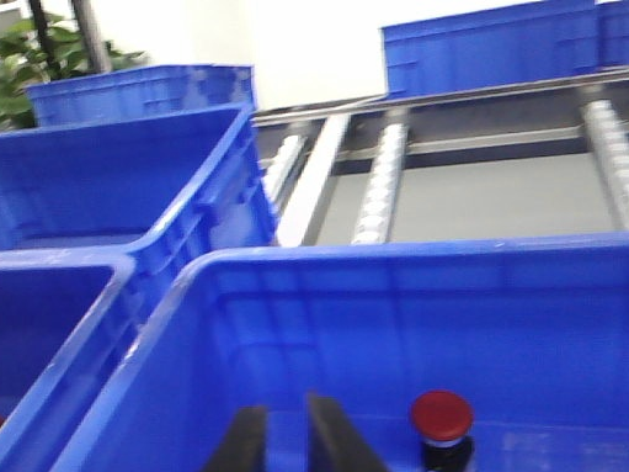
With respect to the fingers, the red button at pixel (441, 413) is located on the right.
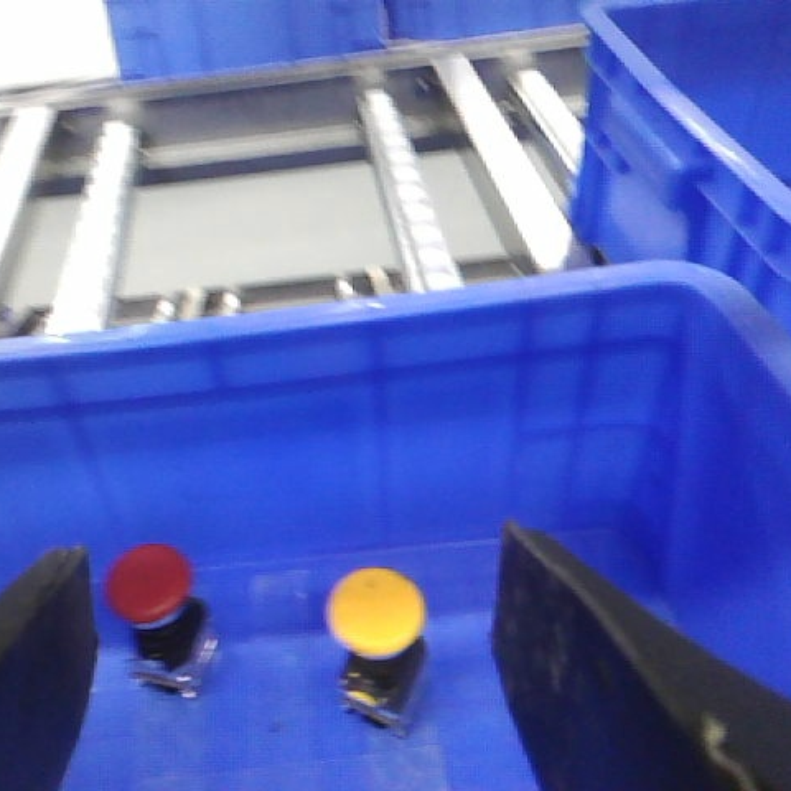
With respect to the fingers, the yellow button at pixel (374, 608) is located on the right.
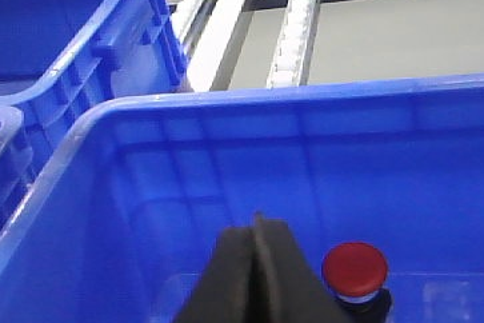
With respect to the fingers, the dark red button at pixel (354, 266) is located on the right.
